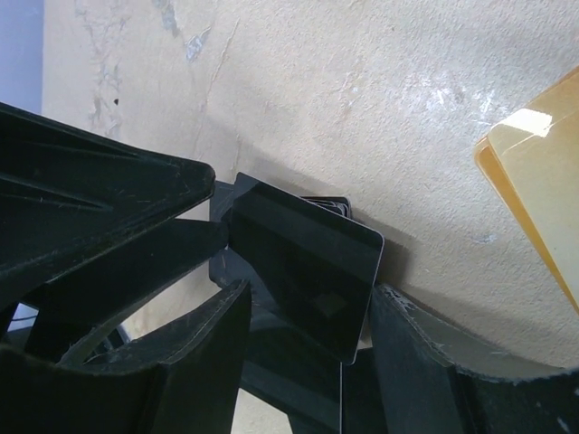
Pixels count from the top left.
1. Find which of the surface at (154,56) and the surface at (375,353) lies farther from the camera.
The surface at (154,56) is more distant.
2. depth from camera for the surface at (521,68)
Estimated at 10.7 cm.
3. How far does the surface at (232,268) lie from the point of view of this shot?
19.9 cm or so.
